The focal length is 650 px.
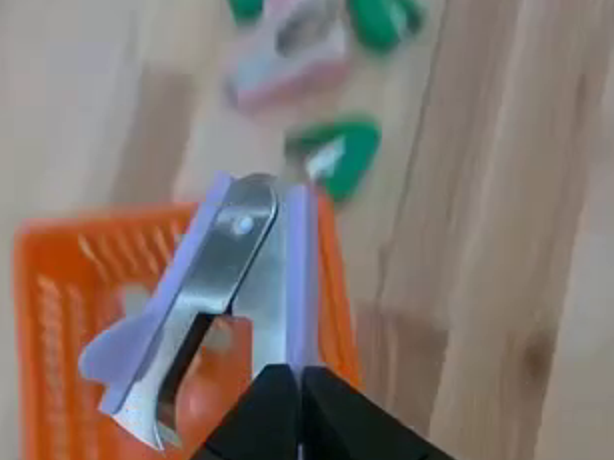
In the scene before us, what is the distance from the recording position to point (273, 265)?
126mm

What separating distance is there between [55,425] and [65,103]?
0.152 metres

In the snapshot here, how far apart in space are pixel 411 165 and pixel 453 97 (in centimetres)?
3.8

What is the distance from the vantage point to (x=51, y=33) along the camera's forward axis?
11.96 inches

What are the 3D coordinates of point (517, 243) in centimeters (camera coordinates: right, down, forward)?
(9.0, 0.6, 29.0)

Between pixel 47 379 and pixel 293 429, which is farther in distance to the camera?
pixel 47 379

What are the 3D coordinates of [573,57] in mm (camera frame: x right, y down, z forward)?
(120, -78, 314)

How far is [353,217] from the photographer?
28.9cm

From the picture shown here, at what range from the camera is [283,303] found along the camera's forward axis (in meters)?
0.125

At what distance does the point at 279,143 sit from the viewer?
0.296 meters

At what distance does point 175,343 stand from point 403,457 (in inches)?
2.48

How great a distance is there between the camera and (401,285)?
0.282m

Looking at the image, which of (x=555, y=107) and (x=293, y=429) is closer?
(x=293, y=429)

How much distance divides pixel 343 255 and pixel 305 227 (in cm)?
16.0

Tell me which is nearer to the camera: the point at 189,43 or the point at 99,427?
the point at 99,427

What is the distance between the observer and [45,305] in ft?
0.742

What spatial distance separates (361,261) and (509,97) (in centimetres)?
10.2

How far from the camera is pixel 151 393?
0.400ft

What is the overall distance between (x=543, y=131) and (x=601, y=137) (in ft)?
0.084

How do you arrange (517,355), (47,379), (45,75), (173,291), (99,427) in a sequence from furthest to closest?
(45,75)
(517,355)
(99,427)
(47,379)
(173,291)

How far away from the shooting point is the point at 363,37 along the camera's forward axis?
1.001 ft

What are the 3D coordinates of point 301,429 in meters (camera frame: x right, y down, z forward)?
(-0.001, 0.027, 0.086)

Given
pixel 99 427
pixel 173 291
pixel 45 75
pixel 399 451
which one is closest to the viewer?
pixel 399 451
